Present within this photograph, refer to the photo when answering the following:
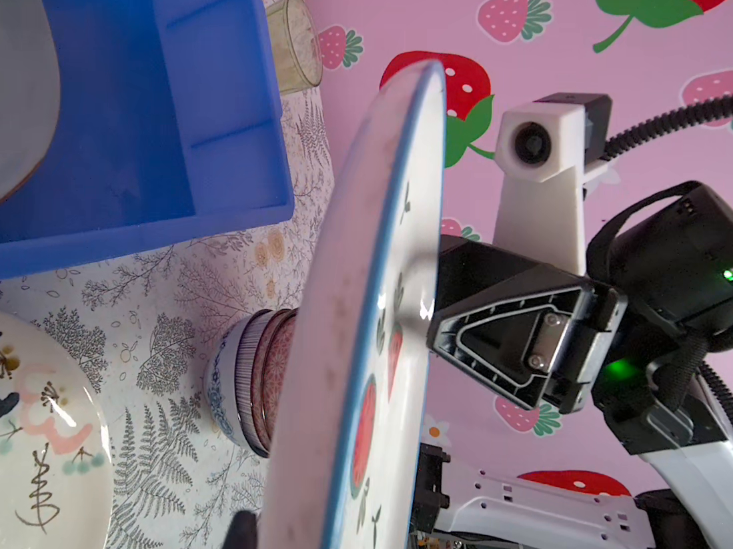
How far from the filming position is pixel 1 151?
0.660 ft

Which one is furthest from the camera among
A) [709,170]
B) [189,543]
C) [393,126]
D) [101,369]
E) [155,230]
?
[709,170]

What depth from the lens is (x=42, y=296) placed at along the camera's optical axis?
240 millimetres

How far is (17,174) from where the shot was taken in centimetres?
20.4

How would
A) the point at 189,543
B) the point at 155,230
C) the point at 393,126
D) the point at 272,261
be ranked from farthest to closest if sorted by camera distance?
the point at 272,261
the point at 189,543
the point at 155,230
the point at 393,126

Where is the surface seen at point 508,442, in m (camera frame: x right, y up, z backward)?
(0.229, -0.265, -0.816)

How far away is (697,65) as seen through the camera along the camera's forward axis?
66.8cm

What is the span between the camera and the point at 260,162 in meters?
0.354

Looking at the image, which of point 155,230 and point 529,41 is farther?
point 529,41

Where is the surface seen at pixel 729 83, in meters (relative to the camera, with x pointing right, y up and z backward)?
(0.440, 0.223, -0.661)

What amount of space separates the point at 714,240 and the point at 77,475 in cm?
37.1

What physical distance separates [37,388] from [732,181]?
2.637 ft

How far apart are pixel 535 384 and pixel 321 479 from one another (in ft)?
0.663

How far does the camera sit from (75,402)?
0.236 meters

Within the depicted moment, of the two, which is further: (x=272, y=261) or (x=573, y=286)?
(x=272, y=261)

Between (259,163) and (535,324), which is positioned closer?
(535,324)

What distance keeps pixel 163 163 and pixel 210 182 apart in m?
0.042

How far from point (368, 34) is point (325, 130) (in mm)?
174

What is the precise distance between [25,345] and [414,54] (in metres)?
0.706

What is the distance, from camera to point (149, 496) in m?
0.304

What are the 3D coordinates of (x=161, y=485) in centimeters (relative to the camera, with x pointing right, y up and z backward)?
(-15.6, -15.0, -31.6)

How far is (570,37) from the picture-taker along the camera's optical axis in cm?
69.8

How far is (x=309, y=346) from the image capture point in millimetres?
66
